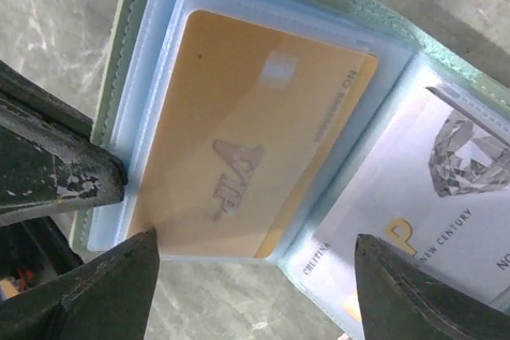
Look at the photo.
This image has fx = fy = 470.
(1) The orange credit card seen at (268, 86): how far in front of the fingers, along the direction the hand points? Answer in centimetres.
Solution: 1.5
